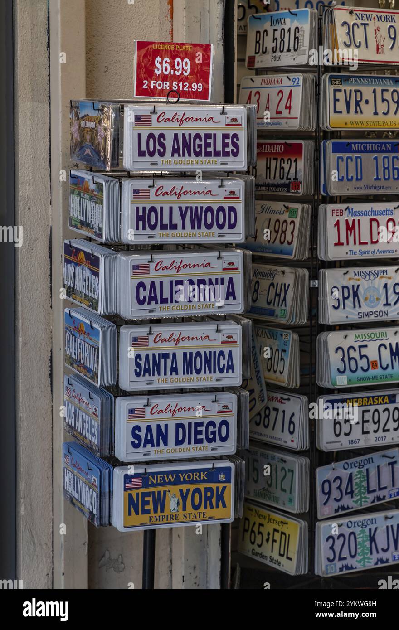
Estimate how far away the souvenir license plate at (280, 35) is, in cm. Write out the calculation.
Opposite edges: (246, 38), (313, 38)
Real span ≈ 26.1 cm
Apparent span = 313 - 246 = 67 px
Focal length ≈ 870 px
Depth = focal length · real span / apparent span = 870 · 26.1 / 67 = 338.9 cm
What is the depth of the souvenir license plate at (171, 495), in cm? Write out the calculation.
Opposite edges: (123, 498), (234, 490)
Real span ≈ 36.5 cm
Apparent span = √((234 - 123)² + (498 - 490)²) = 111 px
Depth = focal length · real span / apparent span = 870 · 36.5 / 111 = 286.1 cm
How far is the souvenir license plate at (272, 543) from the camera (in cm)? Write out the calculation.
Opposite edges: (239, 528), (307, 552)
Real span ≈ 29.4 cm
Apparent span = √((307 - 239)² + (552 - 528)²) = 72 px
Depth = focal length · real span / apparent span = 870 · 29.4 / 72 = 355.2 cm
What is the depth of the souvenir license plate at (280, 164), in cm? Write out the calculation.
Opposite edges: (277, 140), (277, 193)
Real span ≈ 21.0 cm
Apparent span = 193 - 140 = 53 px
Depth = focal length · real span / apparent span = 870 · 21.0 / 53 = 344.7 cm
